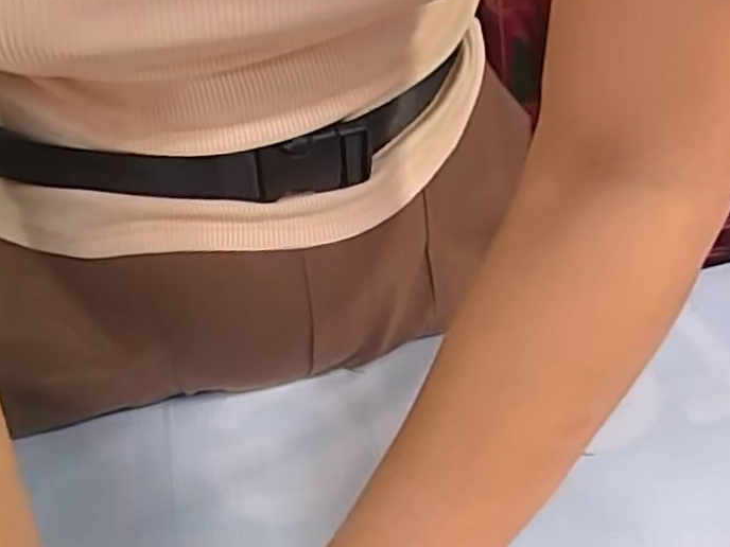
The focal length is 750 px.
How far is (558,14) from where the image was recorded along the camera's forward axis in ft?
0.798

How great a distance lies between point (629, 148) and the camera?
22.7 centimetres

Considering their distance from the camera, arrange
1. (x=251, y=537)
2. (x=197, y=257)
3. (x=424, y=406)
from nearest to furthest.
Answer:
(x=424, y=406) → (x=197, y=257) → (x=251, y=537)

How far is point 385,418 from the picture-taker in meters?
0.428

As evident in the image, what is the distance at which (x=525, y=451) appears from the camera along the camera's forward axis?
0.244 metres

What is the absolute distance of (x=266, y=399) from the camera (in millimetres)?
436

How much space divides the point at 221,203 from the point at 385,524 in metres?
0.146

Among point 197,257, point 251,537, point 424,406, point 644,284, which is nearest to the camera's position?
point 644,284

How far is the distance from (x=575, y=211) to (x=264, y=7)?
4.50 inches

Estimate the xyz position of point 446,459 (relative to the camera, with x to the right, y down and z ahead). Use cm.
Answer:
(2.6, 6.3, 25.7)

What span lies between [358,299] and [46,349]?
0.154 meters

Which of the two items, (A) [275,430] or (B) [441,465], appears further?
(A) [275,430]

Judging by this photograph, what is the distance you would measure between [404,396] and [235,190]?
0.183 meters

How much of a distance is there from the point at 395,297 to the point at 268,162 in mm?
106

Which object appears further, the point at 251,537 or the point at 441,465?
the point at 251,537

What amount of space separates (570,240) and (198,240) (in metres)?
0.156

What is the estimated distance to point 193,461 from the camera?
0.408 metres

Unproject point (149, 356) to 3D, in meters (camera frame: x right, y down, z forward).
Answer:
(-0.107, 0.041, 0.361)

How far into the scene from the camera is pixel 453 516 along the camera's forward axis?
0.827 ft

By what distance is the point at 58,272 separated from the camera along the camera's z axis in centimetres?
34.0

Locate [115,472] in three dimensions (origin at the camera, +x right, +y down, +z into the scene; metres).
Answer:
(-0.139, 0.110, 0.406)

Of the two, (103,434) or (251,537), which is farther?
(103,434)

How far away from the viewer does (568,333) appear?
24.1cm
